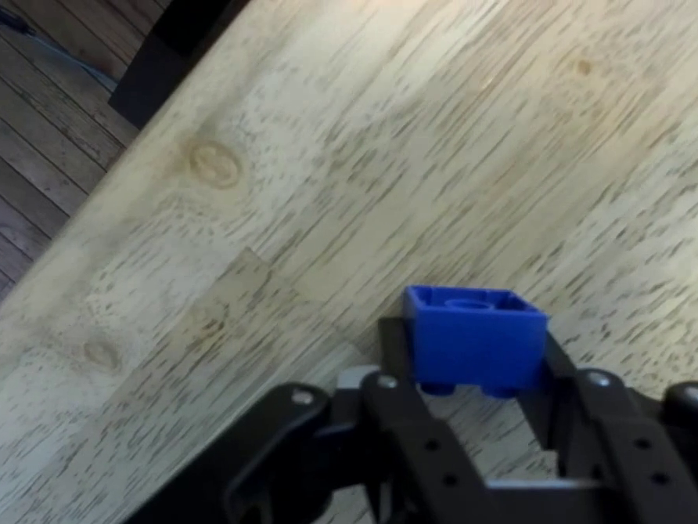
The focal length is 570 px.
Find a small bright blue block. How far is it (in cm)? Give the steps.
Position in the image: (478, 345)
Edge pixels: (408, 338), (545, 346)
Size in the image = √((545 - 408)² + (346 - 338)²) = 137 px
Physical size ≈ 3.3 cm
Depth = focal length · physical size / size in the image = 570 · 3.3 / 137 = 13.7 cm
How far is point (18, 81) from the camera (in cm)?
104.6
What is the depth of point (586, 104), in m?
0.157
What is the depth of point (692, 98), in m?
0.156
